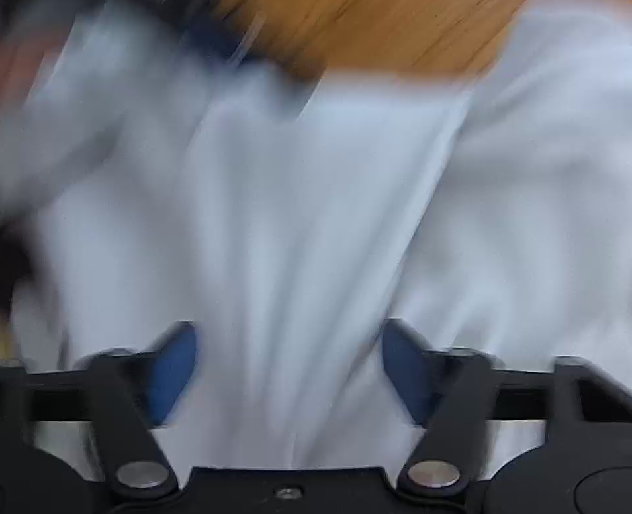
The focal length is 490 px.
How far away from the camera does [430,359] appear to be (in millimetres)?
102

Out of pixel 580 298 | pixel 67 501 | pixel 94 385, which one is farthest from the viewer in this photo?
pixel 580 298

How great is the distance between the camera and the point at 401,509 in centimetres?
5.5

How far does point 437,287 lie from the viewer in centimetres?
26.2

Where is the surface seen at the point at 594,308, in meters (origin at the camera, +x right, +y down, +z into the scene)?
(0.152, 0.031, 0.243)

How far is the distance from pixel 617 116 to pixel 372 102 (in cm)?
15.7

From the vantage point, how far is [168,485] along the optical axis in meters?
0.056

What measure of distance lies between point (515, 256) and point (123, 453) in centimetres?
24.0

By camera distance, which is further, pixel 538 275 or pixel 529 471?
pixel 538 275

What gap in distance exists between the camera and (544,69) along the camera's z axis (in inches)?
10.89

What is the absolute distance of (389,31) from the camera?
321 millimetres

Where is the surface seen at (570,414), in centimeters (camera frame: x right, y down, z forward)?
(4.2, 2.6, 7.2)

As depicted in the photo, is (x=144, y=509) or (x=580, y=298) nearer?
(x=144, y=509)

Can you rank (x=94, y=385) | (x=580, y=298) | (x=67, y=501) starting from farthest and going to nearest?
(x=580, y=298) > (x=94, y=385) > (x=67, y=501)

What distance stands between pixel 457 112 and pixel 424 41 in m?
0.069

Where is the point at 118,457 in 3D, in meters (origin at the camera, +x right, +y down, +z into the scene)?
(-0.026, 0.028, 0.061)

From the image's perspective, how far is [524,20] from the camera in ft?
0.946

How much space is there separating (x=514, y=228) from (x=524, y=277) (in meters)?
0.028

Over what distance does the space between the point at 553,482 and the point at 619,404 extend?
0.096 ft

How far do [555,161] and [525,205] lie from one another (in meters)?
0.034

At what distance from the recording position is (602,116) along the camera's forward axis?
0.263 metres

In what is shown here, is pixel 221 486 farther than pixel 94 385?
No

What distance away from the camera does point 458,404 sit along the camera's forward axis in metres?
0.078
